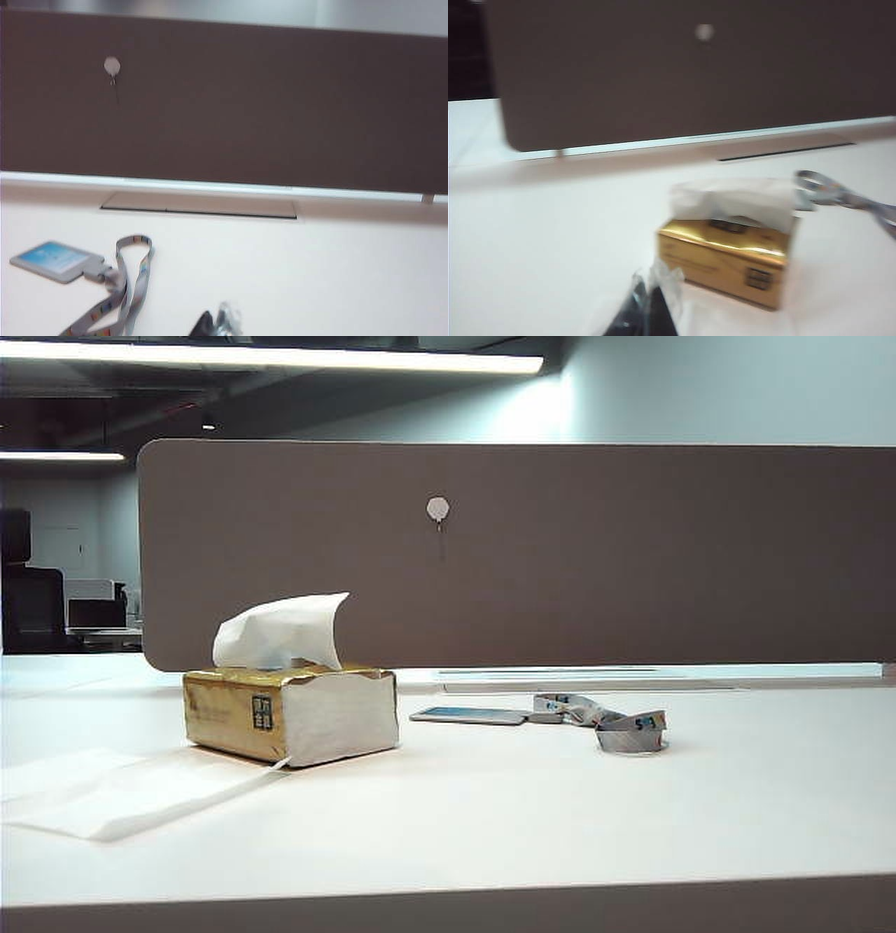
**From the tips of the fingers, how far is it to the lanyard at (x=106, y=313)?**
The lanyard at (x=106, y=313) sits 0.335 m from the gripper's fingertips.

